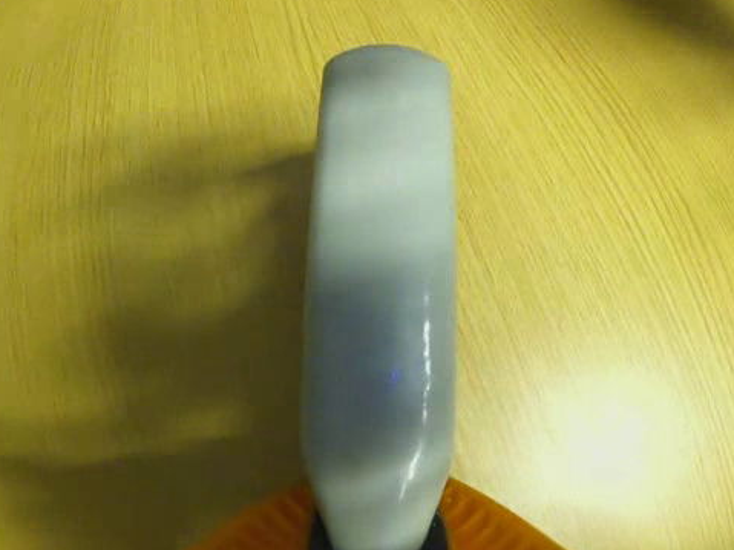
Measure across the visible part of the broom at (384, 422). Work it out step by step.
True size ≈ 3.4 cm
Edges: (302, 422), (454, 422)
Apparent size = 454 - 302 = 152 px
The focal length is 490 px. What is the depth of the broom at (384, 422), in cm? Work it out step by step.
Depth = focal length · true size / apparent size = 490 · 3.4 / 152 = 11.0 cm
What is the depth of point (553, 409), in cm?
17.0
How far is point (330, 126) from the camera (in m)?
0.123
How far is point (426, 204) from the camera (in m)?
0.116
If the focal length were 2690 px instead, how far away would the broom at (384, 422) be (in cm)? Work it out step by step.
Depth = focal length · true size / apparent size = 2690 · 3.4 / 152 = 60.2 cm
